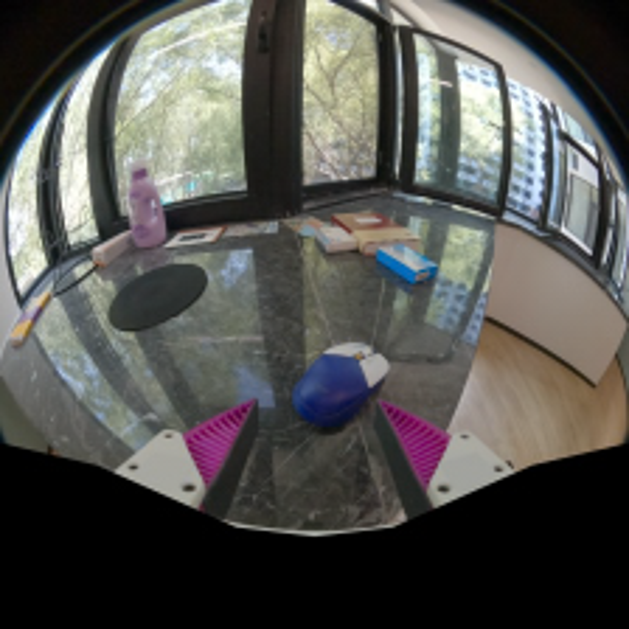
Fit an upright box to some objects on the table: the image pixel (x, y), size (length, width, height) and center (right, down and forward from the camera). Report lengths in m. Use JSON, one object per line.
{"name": "blue and white mouse", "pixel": [341, 377], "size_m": [0.101, 0.056, 0.040], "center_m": [0.028, 0.066, 0.229]}

